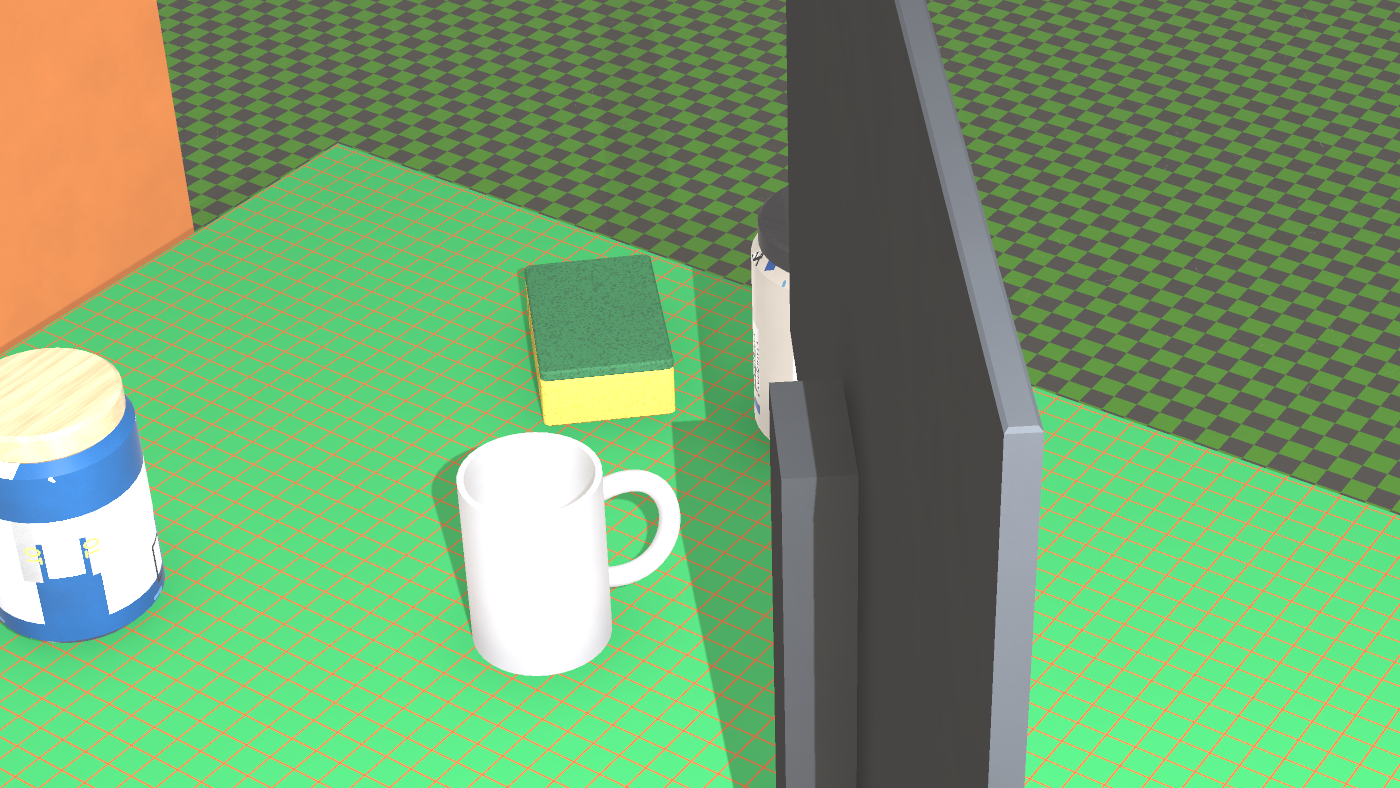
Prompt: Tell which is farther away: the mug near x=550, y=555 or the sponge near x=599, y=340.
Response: The sponge, it's more distant.

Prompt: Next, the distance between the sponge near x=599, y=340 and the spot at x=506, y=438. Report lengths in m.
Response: It comes to 0.17m.

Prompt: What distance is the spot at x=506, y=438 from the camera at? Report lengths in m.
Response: About 1.19m.

